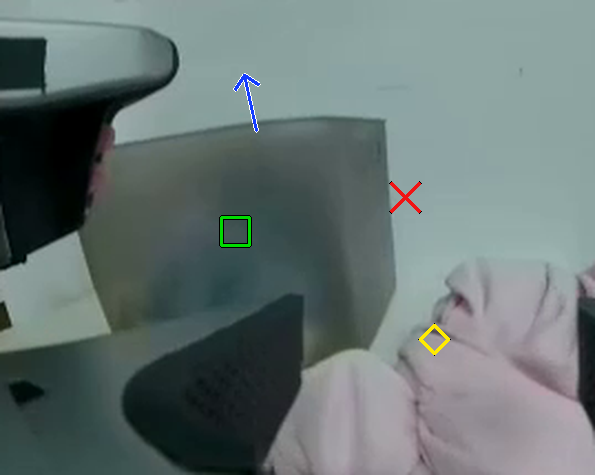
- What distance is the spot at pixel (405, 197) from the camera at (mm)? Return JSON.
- {"value_mm": 435}
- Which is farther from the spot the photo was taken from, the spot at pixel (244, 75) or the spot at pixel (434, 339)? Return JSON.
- {"value": "spot at pixel (244, 75)"}
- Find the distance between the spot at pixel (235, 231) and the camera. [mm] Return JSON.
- {"value_mm": 270}
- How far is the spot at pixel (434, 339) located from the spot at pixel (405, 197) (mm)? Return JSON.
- {"value_mm": 284}
